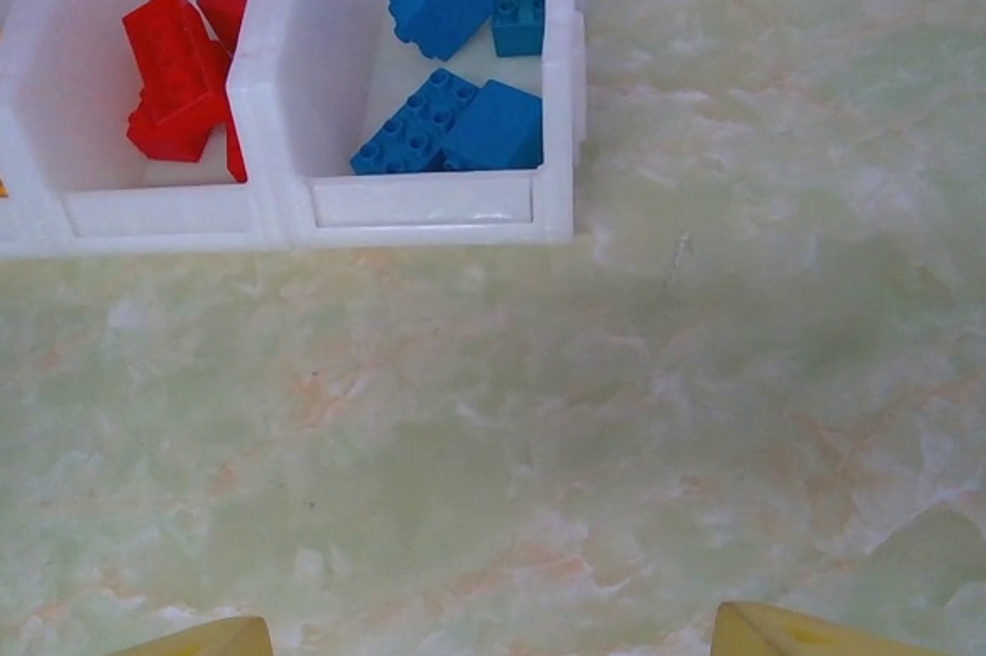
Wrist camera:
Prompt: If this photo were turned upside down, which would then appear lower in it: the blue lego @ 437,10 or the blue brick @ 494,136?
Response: The blue lego.

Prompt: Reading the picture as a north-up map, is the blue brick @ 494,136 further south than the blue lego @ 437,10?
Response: Yes.

